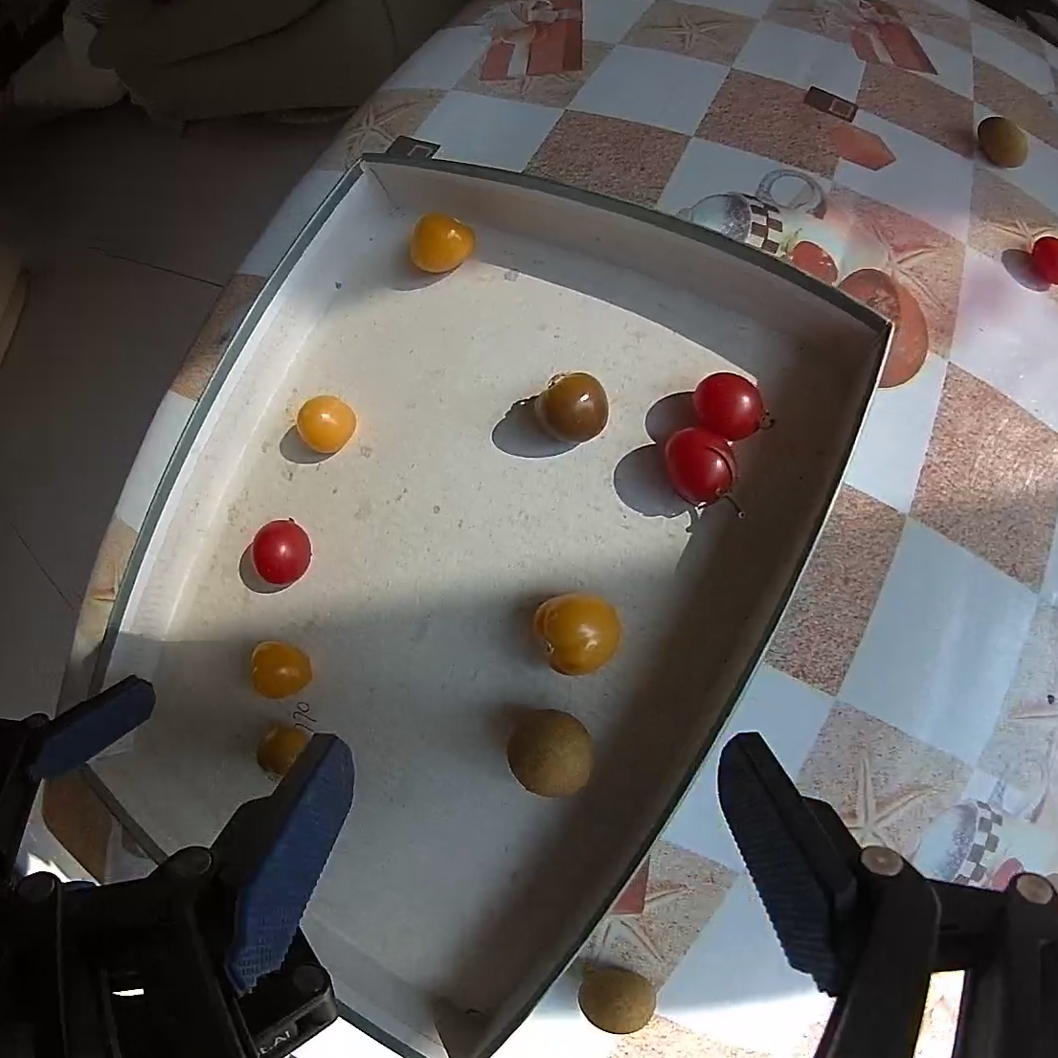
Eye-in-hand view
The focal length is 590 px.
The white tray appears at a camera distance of 7.4 inches.
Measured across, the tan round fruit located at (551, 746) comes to 1.0 inches.
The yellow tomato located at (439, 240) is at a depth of 7.4 inches.
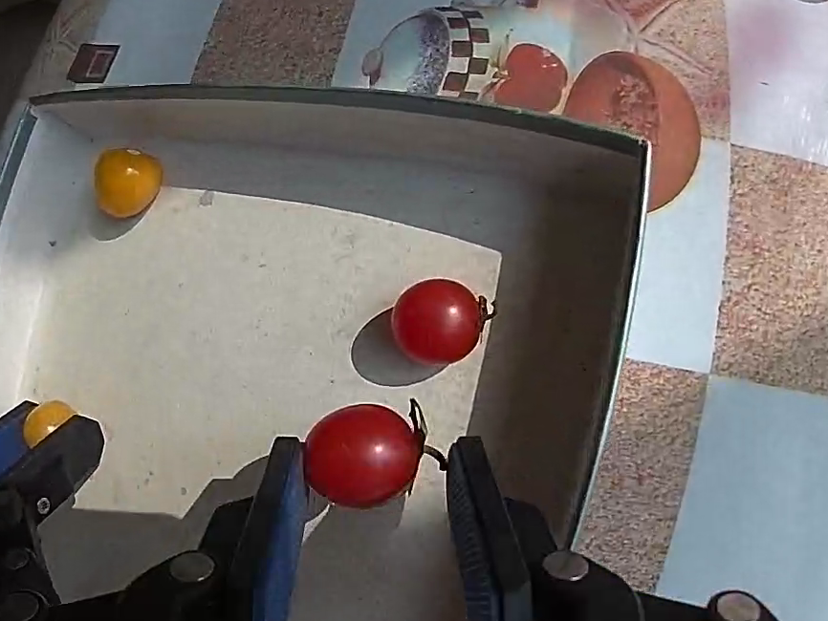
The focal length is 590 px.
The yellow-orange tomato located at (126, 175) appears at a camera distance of 7.2 inches.
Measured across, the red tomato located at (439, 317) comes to 0.9 inches.
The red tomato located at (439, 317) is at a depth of 5.5 inches.
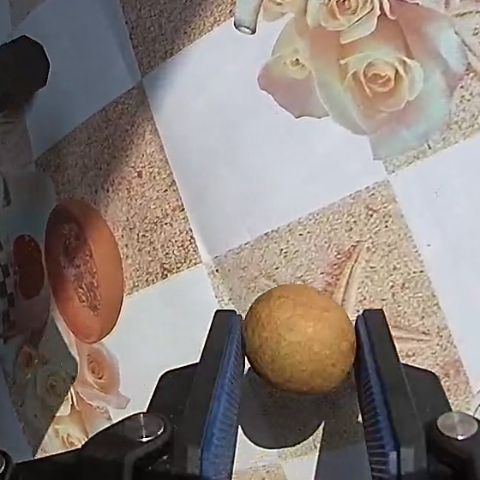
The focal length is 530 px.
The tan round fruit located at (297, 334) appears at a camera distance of 4.2 inches.
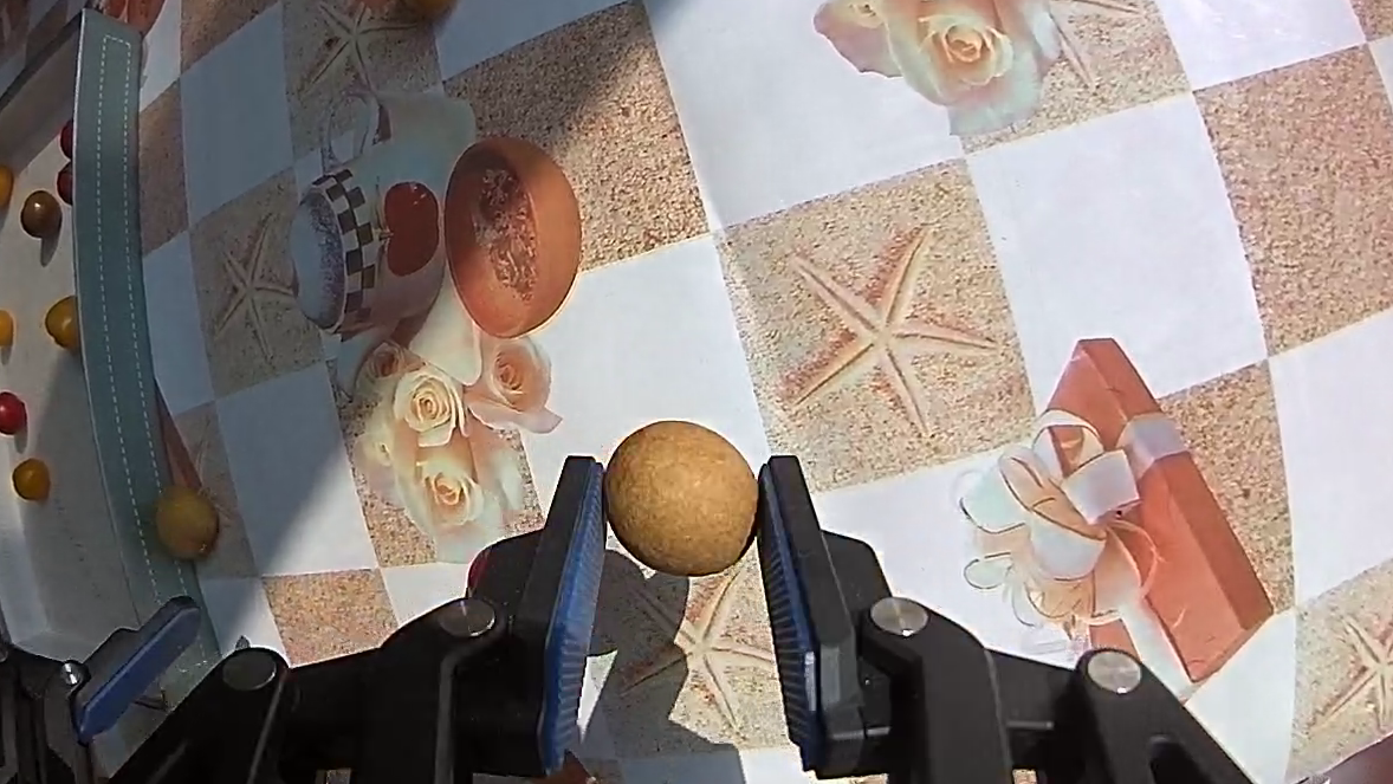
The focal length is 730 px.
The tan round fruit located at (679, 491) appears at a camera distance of 4.2 inches.
